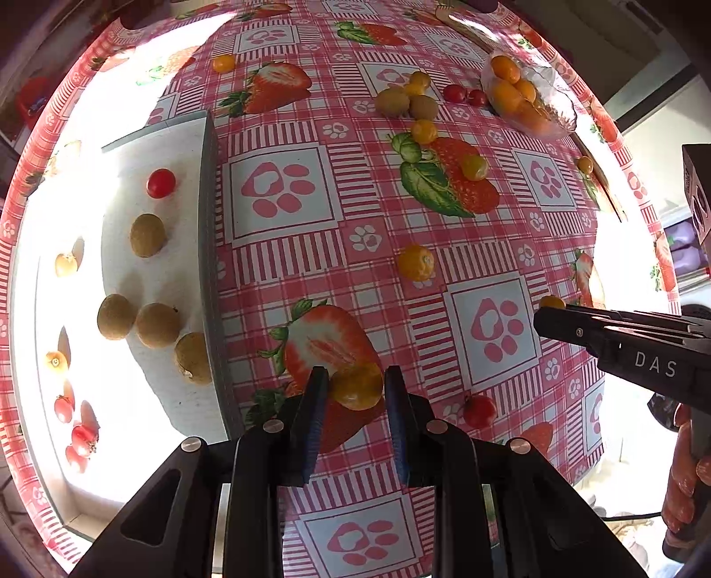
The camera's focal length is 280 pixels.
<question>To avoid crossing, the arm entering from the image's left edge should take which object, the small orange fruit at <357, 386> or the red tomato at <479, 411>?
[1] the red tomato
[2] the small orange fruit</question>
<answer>2</answer>
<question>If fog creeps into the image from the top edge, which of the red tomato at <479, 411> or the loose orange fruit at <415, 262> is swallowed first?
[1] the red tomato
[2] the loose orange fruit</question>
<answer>2</answer>
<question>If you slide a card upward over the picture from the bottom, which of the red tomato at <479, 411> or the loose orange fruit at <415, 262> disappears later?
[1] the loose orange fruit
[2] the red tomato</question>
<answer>1</answer>
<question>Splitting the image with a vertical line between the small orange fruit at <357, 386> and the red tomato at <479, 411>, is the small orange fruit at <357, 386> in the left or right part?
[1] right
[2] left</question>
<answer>2</answer>
